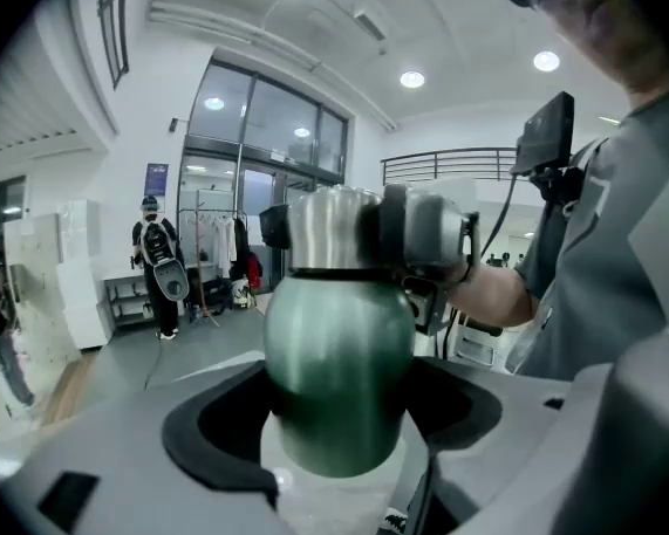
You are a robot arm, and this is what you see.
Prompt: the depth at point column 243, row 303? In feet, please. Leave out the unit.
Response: 8.4

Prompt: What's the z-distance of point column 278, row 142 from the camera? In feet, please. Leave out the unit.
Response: 10.0

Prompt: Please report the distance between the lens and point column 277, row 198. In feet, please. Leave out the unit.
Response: 10.7

